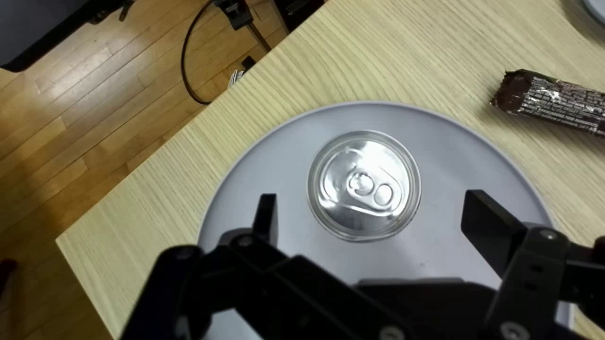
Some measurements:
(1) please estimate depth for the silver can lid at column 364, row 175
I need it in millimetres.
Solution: 269
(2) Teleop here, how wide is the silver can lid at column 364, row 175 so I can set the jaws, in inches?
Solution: 3.4
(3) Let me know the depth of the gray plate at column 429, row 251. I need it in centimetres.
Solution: 25.5
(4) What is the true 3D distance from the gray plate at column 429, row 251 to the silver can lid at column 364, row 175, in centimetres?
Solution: 7.3
